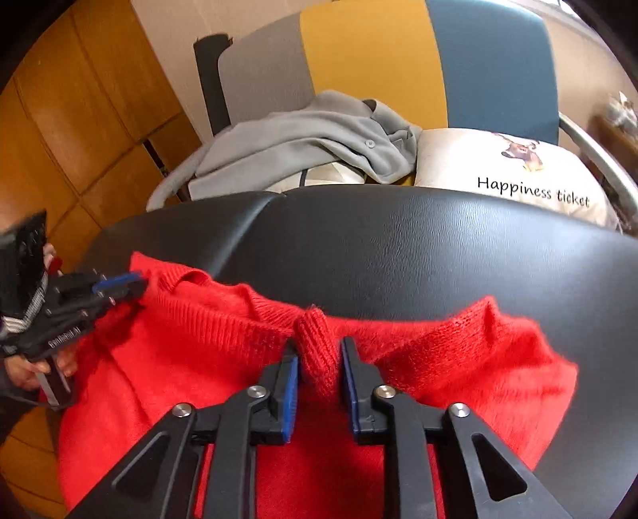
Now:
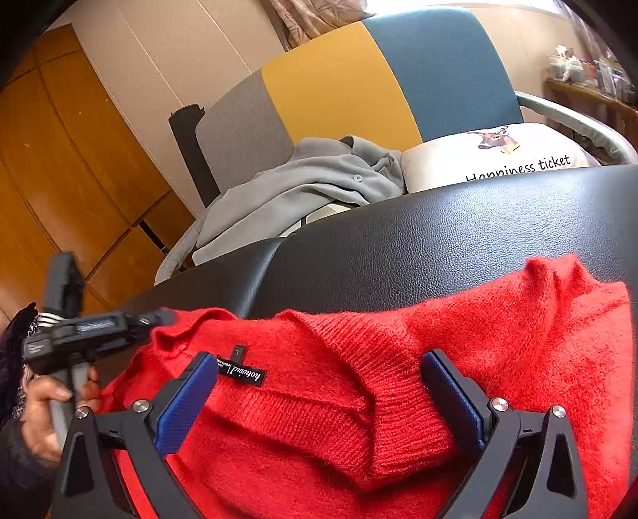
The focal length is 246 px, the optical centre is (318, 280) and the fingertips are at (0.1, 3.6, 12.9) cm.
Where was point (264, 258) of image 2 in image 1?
[251, 211]
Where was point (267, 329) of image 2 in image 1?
[224, 299]
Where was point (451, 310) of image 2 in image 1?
[387, 338]
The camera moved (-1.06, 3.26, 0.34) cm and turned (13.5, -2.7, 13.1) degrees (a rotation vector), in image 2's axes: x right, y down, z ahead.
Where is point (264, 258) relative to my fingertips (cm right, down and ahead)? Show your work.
In image 1: (251, 211)
Lens distortion: small
Without the rotation = (251, 211) rotated by (-13.5, 2.7, -13.1) degrees = (258, 285)
Parallax in y = 285 - 258 = 27 px
Pixels from centre = 285 - 280 = 5 px
Depth = (focal length · move down - pixels from centre · move ahead) / parallax = (246 · 3.26 - 5 · 0.34) / 27 = (801.96 - 1.7) / 27 = 800.26 / 27 = 29.6 cm
Right of the camera = (x - centre x) · depth / focal length = (264 - 318) · 29.6 / 246 = -6.5 cm
Down from the camera = (y - centre y) · depth / focal length = (258 - 280) · 29.6 / 246 = -2.6 cm
Offset = (right, down, depth) - fingertips = (-6.5, -2.6, 29.6) - (0.1, 3.6, 12.9) = (-6.6, -6.2, 16.7) cm
Would the fingertips close on that exact spot? no
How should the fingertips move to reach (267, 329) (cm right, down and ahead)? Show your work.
In image 1: (224, 299)
Lens distortion: small
Without the rotation = (224, 299) rotated by (-13.5, 2.7, -13.1) degrees = (246, 379)
Parallax in y = 379 - 329 = 50 px
Pixels from centre = 379 - 280 = 99 px
Depth = (focal length · move down - pixels from centre · move ahead) / parallax = (246 · 3.26 - 99 · 0.34) / 50 = (801.96 - 33.66) / 50 = 768.3 / 50 = 15.4 cm
Right of the camera ≈ -3.3 cm
Down from the camera ≈ 3.2 cm
Offset = (right, down, depth) - fingertips = (-3.3, 3.2, 15.4) - (0.1, 3.6, 12.9) = (-3.4, -0.4, 2.5) cm
Would the fingertips close on that exact spot? no
